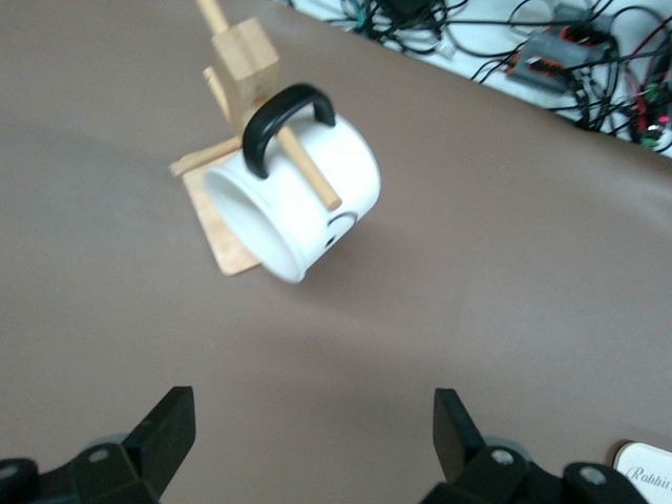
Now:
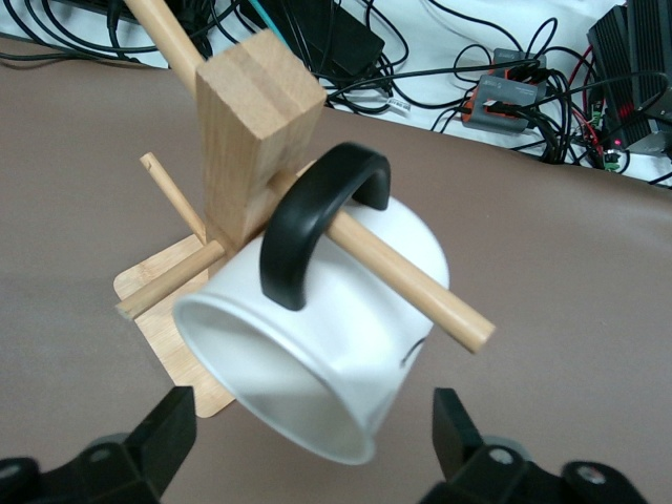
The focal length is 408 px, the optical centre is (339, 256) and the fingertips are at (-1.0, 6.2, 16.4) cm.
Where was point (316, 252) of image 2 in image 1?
[271, 147]
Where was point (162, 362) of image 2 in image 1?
[205, 228]
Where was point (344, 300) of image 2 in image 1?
[288, 179]
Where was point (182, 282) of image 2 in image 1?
[210, 160]
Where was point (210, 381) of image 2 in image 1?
[237, 248]
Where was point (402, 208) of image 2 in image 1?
[349, 130]
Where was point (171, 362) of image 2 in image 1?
[212, 229]
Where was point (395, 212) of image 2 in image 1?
[339, 131]
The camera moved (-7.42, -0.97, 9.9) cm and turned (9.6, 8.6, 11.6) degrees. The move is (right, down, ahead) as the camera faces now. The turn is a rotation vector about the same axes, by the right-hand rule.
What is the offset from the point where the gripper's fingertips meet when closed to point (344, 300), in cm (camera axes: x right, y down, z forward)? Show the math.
Match in image 1: (288, 179)
Lens distortion: small
With the camera's turn undone = (288, 179) rotated by (-9.6, -8.6, -11.6) degrees = (218, 265)
Parallax in x = 218 - 344 = -126 px
Pixels from centre = 218 - 339 = -121 px
Depth = (focal length * move right - pixels from centre * move ahead) / parallax = (408 * (-7.42) - (-121) * 9.9) / (-126) = (-3027.36 - (-1197.9)) / (-126) = -1829.46 / (-126) = 14.5 cm
Right of the camera = (x - centre x) * depth / focal length = (344 - 339) * 14.5 / 408 = 0.2 cm
Down from the camera = (y - centre y) * depth / focal length = (300 - 256) * 14.5 / 408 = 1.6 cm
From the fingertips = (right, down, depth) - fingertips = (0.2, 1.6, 14.5) - (-1.0, 6.2, 16.4) = (1.2, -4.6, -1.9) cm
Between the fingers? no
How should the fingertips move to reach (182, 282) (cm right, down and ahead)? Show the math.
Match in image 1: (210, 160)
Lens distortion: small
With the camera's turn undone = (210, 160) rotated by (-9.6, -8.6, -11.6) degrees = (132, 261)
Parallax in x = 132 - 182 = -50 px
Pixels from centre = 132 - 339 = -207 px
Depth = (focal length * move right - pixels from centre * move ahead) / parallax = (408 * (-7.42) - (-207) * 9.9) / (-50) = (-3027.36 - (-2049.3)) / (-50) = -978.06 / (-50) = 19.6 cm
Right of the camera = (x - centre x) * depth / focal length = (182 - 339) * 19.6 / 408 = -7.5 cm
Down from the camera = (y - centre y) * depth / focal length = (282 - 256) * 19.6 / 408 = 1.2 cm
From the fingertips = (right, down, depth) - fingertips = (-7.5, 1.2, 19.6) - (-1.0, 6.2, 16.4) = (-6.5, -5.0, 3.2) cm
Between the fingers? no
